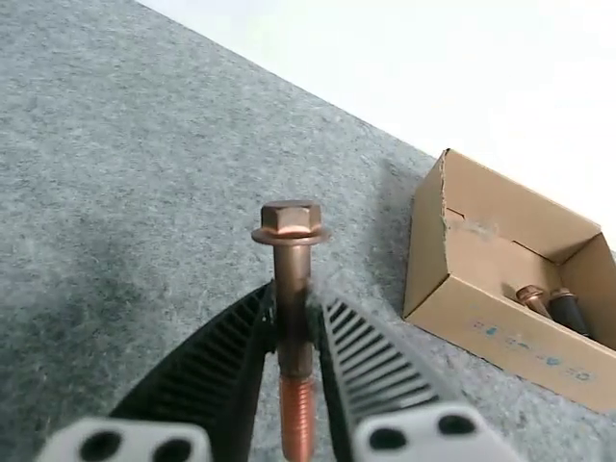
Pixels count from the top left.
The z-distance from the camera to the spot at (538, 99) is 39.8 cm.
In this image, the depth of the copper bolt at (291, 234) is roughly 10.9 cm.
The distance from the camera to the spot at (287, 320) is 11.8 cm.
